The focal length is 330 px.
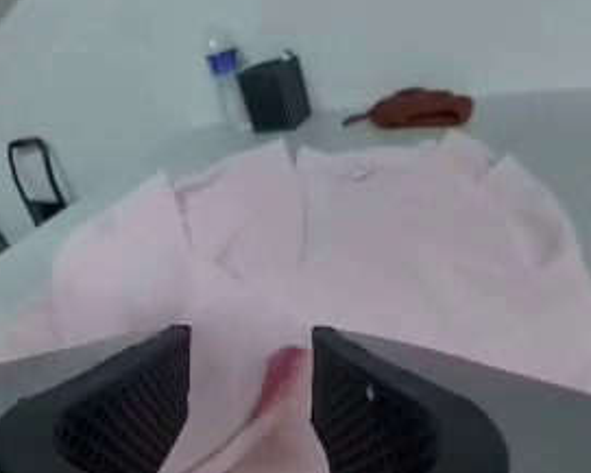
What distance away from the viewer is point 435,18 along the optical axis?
42.0cm

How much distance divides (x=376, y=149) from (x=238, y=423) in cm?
33.1

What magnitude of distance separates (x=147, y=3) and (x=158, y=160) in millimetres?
362

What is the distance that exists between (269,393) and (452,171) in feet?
0.866

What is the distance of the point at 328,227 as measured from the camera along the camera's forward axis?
0.304 metres

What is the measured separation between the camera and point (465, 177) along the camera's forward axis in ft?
1.003

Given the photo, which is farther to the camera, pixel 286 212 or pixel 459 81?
pixel 459 81

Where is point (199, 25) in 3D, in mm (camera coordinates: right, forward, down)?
(-184, 549, -421)

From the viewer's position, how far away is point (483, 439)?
6.0 centimetres

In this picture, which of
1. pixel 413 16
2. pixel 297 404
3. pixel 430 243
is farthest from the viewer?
pixel 413 16

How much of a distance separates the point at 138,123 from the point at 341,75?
0.574 m

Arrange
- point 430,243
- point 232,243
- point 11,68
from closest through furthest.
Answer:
point 430,243, point 232,243, point 11,68

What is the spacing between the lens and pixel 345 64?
516 millimetres

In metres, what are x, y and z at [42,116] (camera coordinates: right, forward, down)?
(-0.962, 0.969, -0.429)

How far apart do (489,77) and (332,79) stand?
0.259m

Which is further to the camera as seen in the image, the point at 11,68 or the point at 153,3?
the point at 11,68

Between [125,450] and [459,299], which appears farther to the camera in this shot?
[459,299]

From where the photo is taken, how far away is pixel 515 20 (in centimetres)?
37.9

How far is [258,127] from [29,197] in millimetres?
1533

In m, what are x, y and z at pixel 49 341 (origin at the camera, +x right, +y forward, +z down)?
(-0.199, 0.230, 0.097)

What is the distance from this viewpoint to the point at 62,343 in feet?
0.747

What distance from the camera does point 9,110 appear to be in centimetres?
106.0

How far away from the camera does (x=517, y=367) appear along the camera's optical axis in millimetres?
163
